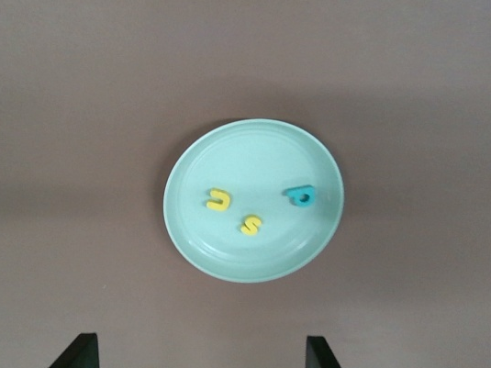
Q: Approach-axis distance from fingertips to the green plate seen at 245,259, please.
A: 270 millimeters.
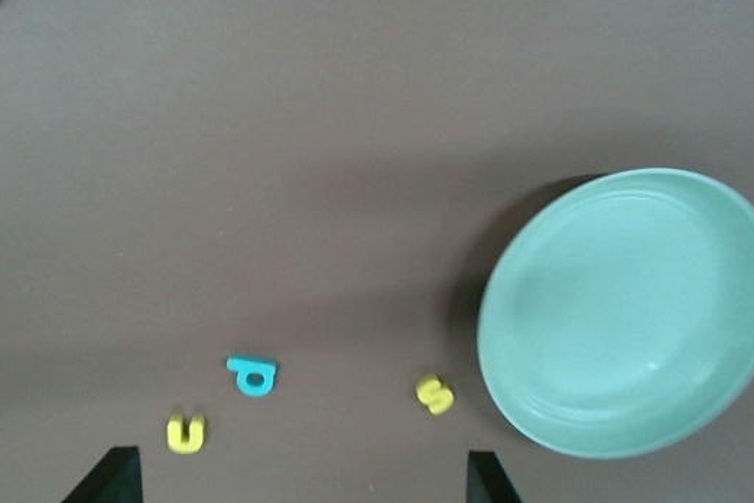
Q: Approach-axis distance from fingertips to the green plate seen at 624,310, please.
A: 201 millimeters.
